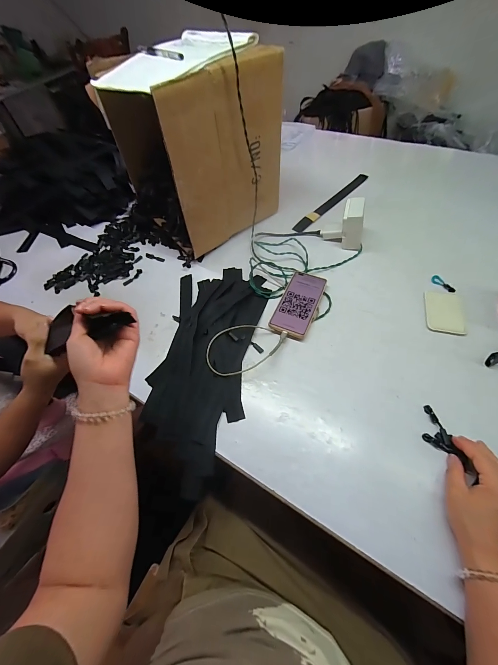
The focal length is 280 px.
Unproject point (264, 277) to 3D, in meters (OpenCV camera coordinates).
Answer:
(0.037, -0.129, 0.645)

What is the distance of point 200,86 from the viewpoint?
0.472 metres

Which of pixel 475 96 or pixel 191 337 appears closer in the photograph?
pixel 191 337

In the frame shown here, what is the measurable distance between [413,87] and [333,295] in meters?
1.715

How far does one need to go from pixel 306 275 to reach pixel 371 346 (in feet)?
0.676

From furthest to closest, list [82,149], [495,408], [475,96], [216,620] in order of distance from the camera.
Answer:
[475,96], [82,149], [495,408], [216,620]

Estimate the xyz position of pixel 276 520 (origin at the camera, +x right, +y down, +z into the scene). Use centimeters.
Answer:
(5.3, 35.4, 51.9)

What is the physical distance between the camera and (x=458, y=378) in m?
0.473

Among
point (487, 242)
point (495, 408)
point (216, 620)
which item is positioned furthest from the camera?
point (487, 242)

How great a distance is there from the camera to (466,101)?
1.468 m

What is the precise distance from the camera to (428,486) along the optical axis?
390 mm

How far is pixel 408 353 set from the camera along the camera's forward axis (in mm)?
504

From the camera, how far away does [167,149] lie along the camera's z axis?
48.7cm

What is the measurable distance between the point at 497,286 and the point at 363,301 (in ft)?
0.909

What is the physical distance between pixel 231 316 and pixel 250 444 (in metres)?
0.246

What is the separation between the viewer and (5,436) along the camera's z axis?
431 mm

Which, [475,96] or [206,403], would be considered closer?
[206,403]

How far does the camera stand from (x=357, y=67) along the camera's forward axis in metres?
1.589

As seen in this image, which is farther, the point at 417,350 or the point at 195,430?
the point at 417,350

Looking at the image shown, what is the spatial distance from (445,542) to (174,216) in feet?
2.587

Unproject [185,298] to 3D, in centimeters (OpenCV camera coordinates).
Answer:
(-14.2, -7.6, 62.3)

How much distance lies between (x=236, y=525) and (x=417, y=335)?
47.0cm

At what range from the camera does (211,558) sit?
434mm
